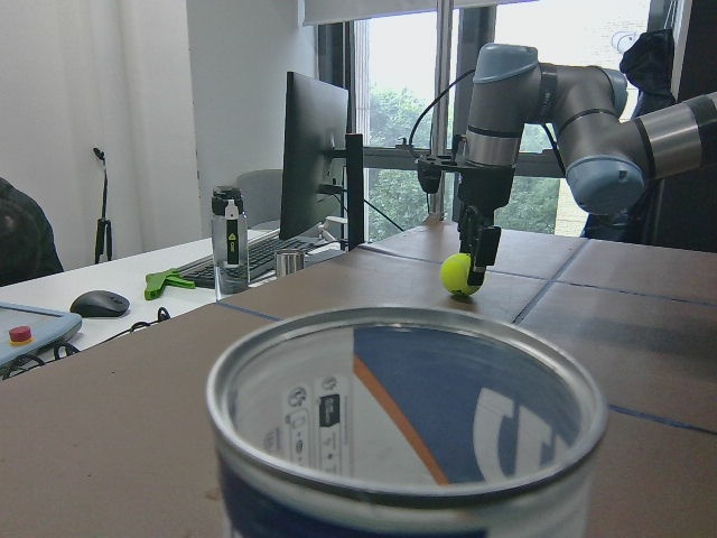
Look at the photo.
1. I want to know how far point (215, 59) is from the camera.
2.295 meters.
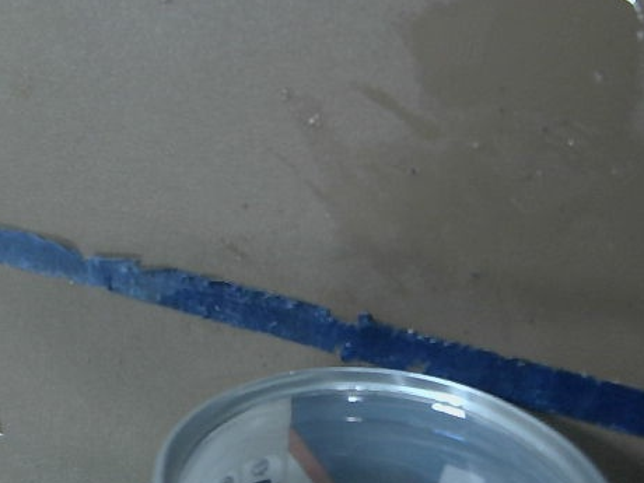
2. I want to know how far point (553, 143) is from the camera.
0.129 meters.
